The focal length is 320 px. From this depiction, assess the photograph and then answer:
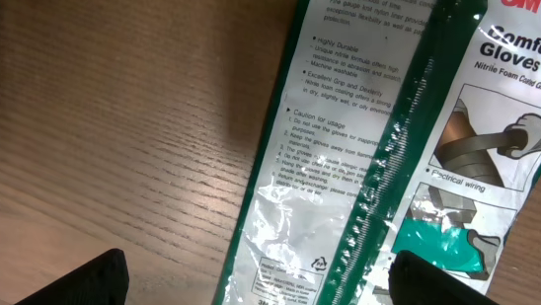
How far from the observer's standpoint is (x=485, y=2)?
132 mm

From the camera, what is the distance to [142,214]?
0.178 meters

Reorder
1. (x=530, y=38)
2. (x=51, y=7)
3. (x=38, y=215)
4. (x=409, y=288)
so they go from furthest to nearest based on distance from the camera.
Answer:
1. (x=38, y=215)
2. (x=51, y=7)
3. (x=530, y=38)
4. (x=409, y=288)

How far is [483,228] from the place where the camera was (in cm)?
15.4

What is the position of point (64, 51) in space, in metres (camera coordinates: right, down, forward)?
(-0.106, -0.052, 0.160)

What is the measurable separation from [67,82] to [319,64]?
0.130 meters

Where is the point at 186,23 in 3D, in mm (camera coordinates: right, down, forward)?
(-41, -63, 154)

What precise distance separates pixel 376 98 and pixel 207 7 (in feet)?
0.294

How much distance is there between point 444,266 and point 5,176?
242 millimetres

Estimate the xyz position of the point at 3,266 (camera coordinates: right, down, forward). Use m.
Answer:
(-0.167, 0.072, 0.191)

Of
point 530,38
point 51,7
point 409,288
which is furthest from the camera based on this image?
point 51,7

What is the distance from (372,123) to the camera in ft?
0.485

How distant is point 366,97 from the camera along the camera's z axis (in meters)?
0.145

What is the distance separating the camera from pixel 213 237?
0.584 feet

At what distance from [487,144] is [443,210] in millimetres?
35

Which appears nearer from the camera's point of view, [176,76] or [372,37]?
[372,37]

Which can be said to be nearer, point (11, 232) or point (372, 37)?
point (372, 37)

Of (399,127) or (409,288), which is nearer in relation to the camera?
(409,288)

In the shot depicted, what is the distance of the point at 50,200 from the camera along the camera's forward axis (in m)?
0.179

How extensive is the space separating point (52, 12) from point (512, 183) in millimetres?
236

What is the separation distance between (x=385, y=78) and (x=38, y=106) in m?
0.177

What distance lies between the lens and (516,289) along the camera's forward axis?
179 millimetres

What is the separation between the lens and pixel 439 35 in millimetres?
136
